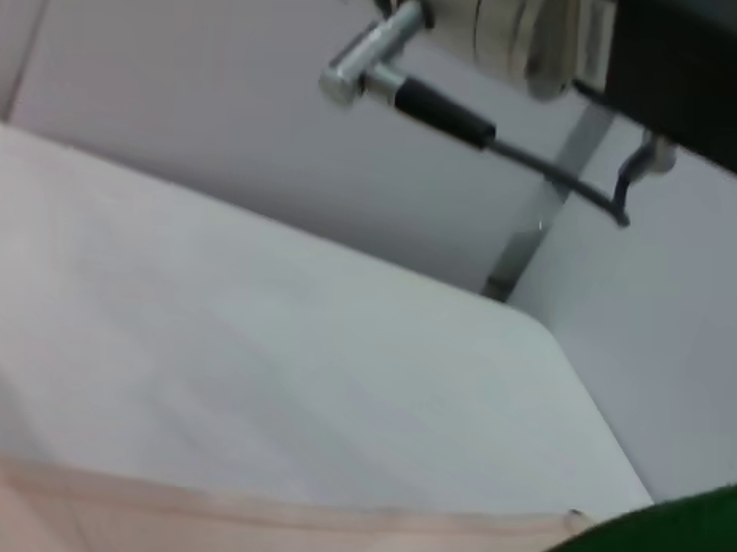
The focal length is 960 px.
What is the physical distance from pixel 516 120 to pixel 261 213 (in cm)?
20.0

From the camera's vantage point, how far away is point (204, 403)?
468 millimetres

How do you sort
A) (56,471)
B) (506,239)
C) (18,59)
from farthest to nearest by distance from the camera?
(506,239) → (18,59) → (56,471)

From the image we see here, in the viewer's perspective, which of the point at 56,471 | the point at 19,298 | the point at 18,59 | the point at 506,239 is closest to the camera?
the point at 56,471

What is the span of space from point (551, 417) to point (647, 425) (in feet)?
0.194

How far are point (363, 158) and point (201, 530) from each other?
364mm

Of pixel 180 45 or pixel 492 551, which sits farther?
pixel 180 45

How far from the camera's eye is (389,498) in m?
0.468

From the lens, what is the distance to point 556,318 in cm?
72.7

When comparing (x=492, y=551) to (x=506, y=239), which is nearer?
(x=492, y=551)

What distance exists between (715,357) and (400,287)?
227 mm

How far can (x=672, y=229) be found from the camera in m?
0.638

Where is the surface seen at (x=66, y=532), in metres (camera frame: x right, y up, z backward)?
(-0.111, -0.094, -0.361)

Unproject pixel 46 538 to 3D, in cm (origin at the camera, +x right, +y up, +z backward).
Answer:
(-11.6, -9.5, -35.4)

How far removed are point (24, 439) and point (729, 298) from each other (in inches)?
15.77

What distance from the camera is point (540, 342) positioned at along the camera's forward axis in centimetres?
72.3

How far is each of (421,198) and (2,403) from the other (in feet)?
1.272

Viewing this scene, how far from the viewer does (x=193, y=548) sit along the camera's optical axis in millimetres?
382

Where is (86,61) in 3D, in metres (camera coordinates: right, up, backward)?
(-0.180, 0.138, -0.623)

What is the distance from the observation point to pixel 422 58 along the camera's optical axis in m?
0.671

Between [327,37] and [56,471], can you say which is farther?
[327,37]

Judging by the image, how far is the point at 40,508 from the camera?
36.6 cm

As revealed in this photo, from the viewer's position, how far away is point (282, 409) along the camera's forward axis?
0.495 metres
